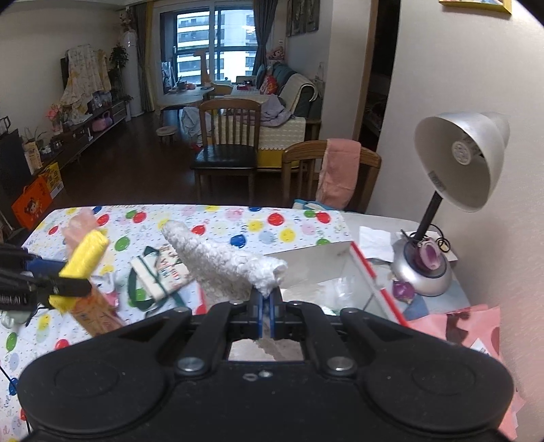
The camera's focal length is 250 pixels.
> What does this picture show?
It shows a dark gripper holding a fluffy pale cloth above a box on a dotted table in a furnished room.
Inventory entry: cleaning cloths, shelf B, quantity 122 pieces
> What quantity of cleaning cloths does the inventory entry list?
The entry lists 122 pieces.
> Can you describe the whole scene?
A table with a colourful dotted covering stands in a room, with a box, cloths and a large lamp on it, and a dark gripper holds a pale fluffy cloth over the box. Behind the table are wooden chairs, a dark floor and a window at the far end. Another robotic arm reaches in from the left.
> From the camera's viewpoint, is point <390, 153> closer in than the desk lamp at pixel <459, 160>?
no
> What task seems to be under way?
Putting a cloth into a box
